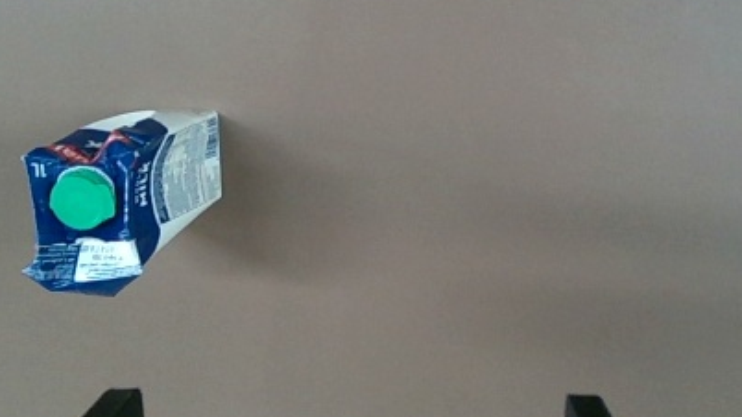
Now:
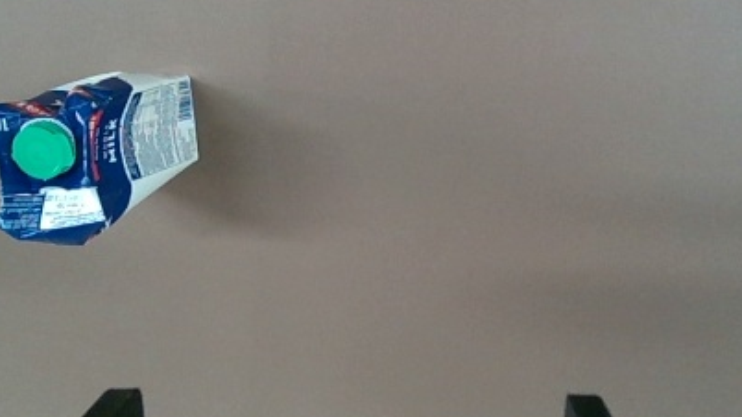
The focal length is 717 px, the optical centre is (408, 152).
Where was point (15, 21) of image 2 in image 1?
[41, 47]
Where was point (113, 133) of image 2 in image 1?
[145, 176]
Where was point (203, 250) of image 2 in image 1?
[221, 289]
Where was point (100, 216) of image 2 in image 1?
[137, 270]
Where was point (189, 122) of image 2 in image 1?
[214, 160]
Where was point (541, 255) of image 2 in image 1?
[564, 309]
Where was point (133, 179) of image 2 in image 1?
[162, 223]
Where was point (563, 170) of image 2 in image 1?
[591, 224]
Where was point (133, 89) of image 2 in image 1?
[168, 131]
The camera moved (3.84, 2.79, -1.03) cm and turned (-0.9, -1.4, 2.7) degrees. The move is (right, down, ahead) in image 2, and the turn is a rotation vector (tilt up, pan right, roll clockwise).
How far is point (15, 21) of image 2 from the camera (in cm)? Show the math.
In image 1: (41, 47)
Lens distortion: small
Corrected for the turn = (41, 47) rotated by (0.9, 1.4, -2.7) degrees = (57, 54)
Shift in x = 57 − 15 = 42 px
Pixels from centre = 57 − 408 = -351 px
Depth = (focal length × move right − pixels from centre × move ahead) ÷ shift = (717 × 3.84 − (-351) × (-1.03)) ÷ 42 = (2753.28 − 361.53) ÷ 42 = 2391.75 ÷ 42 = 56.9 cm
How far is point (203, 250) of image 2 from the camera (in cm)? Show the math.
In image 1: (221, 289)
Lens distortion: small
Corrected for the turn = (221, 289) rotated by (0.9, 1.4, -2.7) degrees = (246, 285)
Shift in x = 246 − 203 = 43 px
Pixels from centre = 246 − 408 = -162 px
Depth = (focal length × move right − pixels from centre × move ahead) ÷ shift = (717 × 3.84 − (-162) × (-1.03)) ÷ 43 = (2753.28 − 166.86) ÷ 43 = 2586.42 ÷ 43 = 60.1 cm
